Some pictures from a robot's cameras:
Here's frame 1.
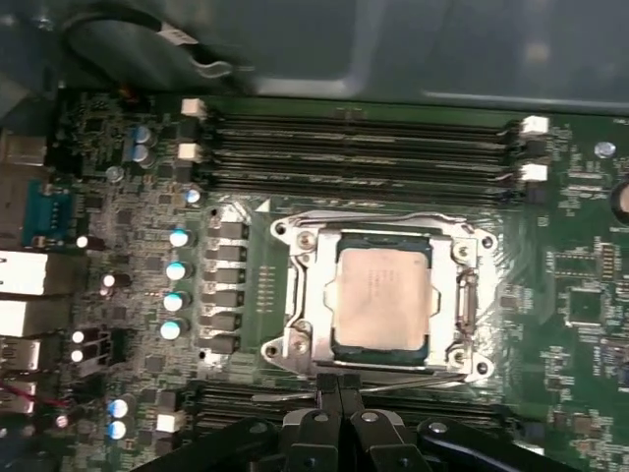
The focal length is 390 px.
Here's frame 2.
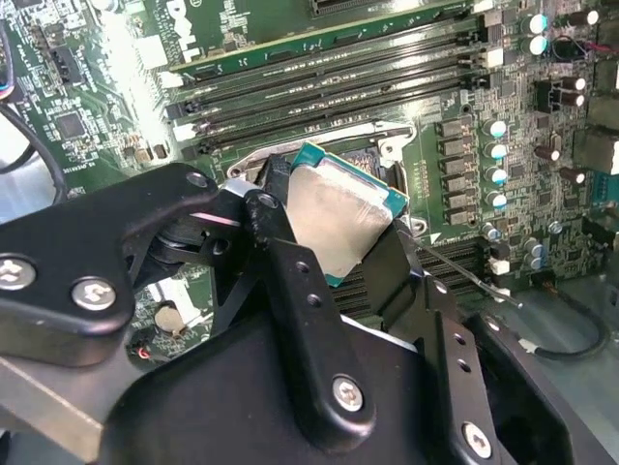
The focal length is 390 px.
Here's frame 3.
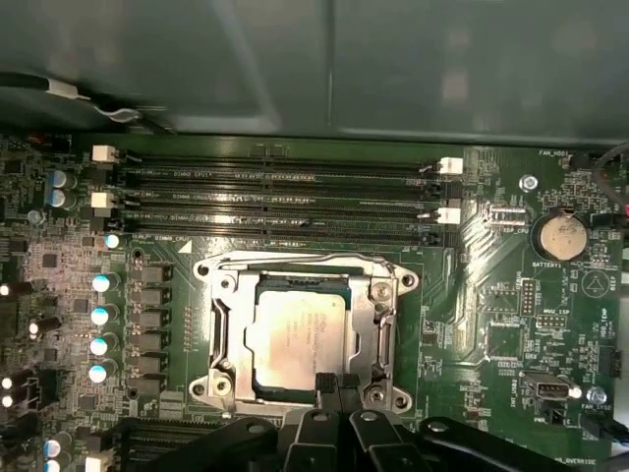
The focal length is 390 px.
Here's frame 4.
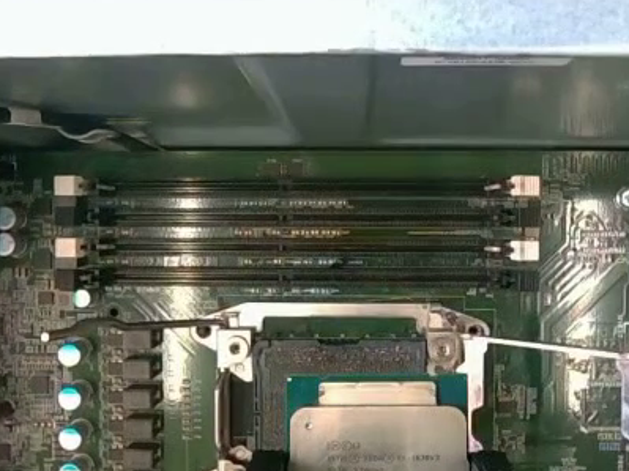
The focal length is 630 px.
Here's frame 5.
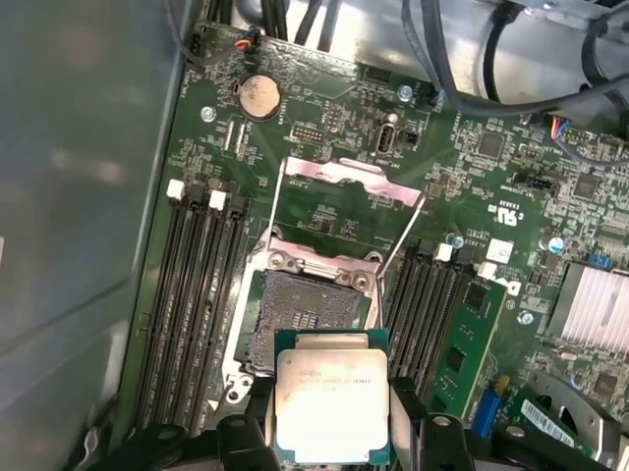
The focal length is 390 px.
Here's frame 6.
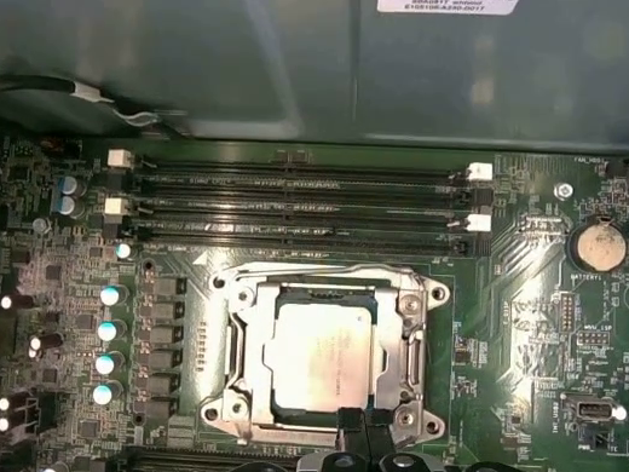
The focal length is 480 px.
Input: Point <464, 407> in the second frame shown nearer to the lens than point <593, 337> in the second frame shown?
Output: yes
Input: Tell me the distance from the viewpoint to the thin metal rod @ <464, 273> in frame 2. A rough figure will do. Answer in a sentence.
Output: The distance between the camera and the thin metal rod @ <464, 273> in frame 2 comes out to 0.23m.
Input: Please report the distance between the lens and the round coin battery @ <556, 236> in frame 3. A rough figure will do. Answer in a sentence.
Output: Measured from the camera, the round coin battery @ <556, 236> in frame 3 is 0.17m away.
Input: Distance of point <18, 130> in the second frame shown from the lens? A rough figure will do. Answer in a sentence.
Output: Judging by eye, point <18, 130> in the second frame shown is 0.21m from the camera.
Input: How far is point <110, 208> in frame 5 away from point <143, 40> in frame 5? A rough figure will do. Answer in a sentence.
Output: Measured in 3D, the distance from point <110, 208> in frame 5 to point <143, 40> in frame 5 is 0.07m.
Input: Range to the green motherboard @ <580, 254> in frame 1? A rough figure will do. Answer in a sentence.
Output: The camera sees the green motherboard @ <580, 254> in frame 1 at a depth of 0.17m.
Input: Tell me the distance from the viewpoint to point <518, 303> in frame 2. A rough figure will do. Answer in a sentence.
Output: From where the picture was taken, point <518, 303> in frame 2 is about 0.24m away.
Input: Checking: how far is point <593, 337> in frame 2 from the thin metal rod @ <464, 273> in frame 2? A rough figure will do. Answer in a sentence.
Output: Going straight from point <593, 337> in frame 2 to the thin metal rod @ <464, 273> in frame 2 covers 0.07m.
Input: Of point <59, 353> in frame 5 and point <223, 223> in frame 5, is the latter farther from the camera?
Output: yes
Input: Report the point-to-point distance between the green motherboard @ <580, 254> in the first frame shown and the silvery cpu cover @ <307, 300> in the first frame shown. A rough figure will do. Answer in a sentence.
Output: The green motherboard @ <580, 254> in the first frame shown and the silvery cpu cover @ <307, 300> in the first frame shown sit about 0.13m from each other.
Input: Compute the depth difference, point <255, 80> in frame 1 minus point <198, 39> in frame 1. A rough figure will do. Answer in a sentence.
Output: With point <198, 39> in frame 1 set to zero depth, point <255, 80> in frame 1 sits at 0.03m.
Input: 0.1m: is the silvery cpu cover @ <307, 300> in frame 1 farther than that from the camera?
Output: yes
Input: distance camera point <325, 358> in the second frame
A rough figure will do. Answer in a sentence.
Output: From where the picture was taken, point <325, 358> in the second frame is about 0.07m away.
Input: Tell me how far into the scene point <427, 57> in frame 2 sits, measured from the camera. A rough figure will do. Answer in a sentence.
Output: Point <427, 57> in frame 2 appears at a camera distance of 0.19m.
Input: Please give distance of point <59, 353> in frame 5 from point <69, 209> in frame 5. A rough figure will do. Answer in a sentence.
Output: The straight-line distance between point <59, 353> in frame 5 and point <69, 209> in frame 5 is 0.06m.
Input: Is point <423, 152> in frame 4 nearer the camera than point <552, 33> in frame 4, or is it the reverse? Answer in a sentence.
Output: Comparing point <423, 152> in frame 4 and point <552, 33> in frame 4, the smaller distance from the camera belongs to point <552, 33> in frame 4.
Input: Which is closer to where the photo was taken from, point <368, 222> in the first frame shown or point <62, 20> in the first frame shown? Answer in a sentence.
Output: Looking at point <368, 222> in the first frame shown and point <62, 20> in the first frame shown, what sits nearer the lens is point <62, 20> in the first frame shown.
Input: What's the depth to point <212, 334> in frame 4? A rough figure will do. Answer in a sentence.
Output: Measured from the camera, point <212, 334> in frame 4 is 0.22m away.
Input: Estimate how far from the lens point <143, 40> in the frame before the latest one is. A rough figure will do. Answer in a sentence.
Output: Looking through the camera, point <143, 40> in the frame before the latest one is about 0.15m away.
